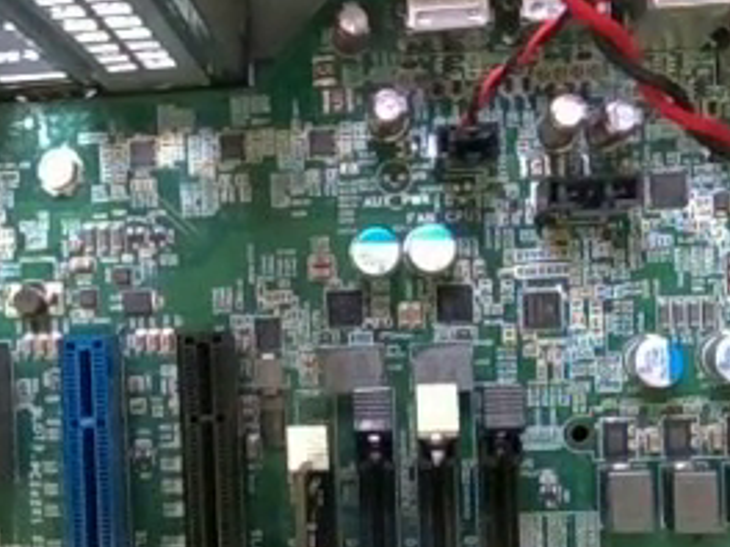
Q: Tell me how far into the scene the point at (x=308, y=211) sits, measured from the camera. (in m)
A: 0.192
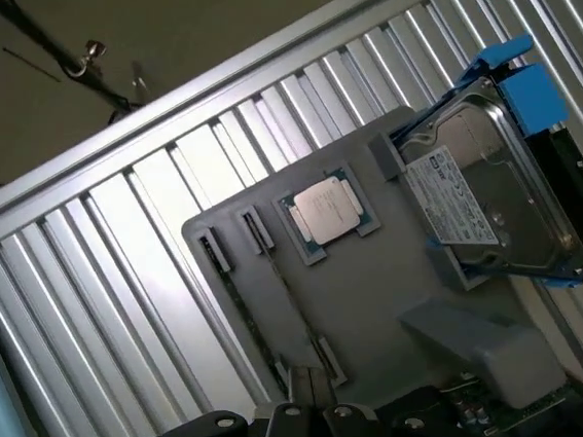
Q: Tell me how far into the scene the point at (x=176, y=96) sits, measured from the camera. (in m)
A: 0.324
